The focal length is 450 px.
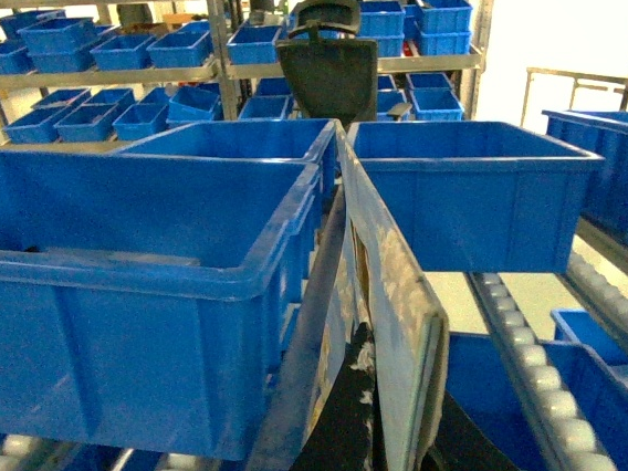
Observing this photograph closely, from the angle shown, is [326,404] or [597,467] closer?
[326,404]

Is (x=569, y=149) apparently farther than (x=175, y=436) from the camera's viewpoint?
Yes

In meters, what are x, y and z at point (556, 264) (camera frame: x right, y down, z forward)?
(0.348, 0.042, 0.624)

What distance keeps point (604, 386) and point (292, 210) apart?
2.772 ft

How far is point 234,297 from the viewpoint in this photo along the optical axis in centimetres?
28.0

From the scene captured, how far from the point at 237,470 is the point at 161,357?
0.100 meters

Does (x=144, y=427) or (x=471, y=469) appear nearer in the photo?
(x=471, y=469)

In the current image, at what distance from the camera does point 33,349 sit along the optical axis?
322 mm

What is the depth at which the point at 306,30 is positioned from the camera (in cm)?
171.2

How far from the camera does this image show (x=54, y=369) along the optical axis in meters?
0.327

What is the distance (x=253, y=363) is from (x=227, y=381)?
0.022 meters

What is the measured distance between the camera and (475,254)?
62.4 centimetres

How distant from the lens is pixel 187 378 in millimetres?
318

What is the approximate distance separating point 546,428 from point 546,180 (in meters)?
0.330

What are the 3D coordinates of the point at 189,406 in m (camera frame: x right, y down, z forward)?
(-0.090, 0.124, 0.326)

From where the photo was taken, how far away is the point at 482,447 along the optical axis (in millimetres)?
63

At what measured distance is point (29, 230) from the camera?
684mm
